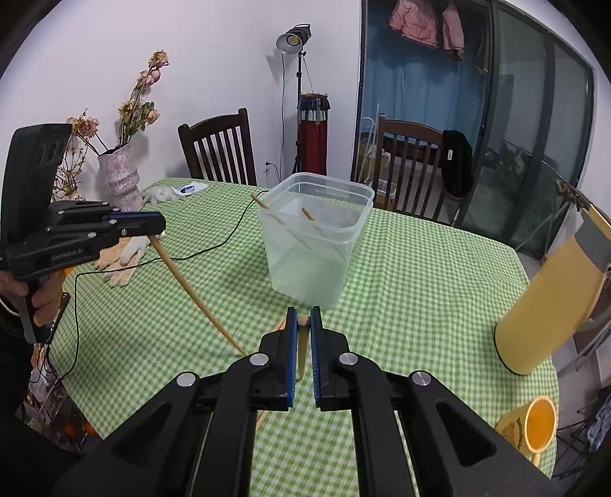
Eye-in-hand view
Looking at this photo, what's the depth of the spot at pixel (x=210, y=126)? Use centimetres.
83.2 centimetres
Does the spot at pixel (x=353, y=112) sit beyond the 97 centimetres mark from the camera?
Yes
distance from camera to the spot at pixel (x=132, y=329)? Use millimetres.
338 millimetres
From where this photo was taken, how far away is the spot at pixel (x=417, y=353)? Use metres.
0.323 metres
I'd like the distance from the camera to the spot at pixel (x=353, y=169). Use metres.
1.981 metres
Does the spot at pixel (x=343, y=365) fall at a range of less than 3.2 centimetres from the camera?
No
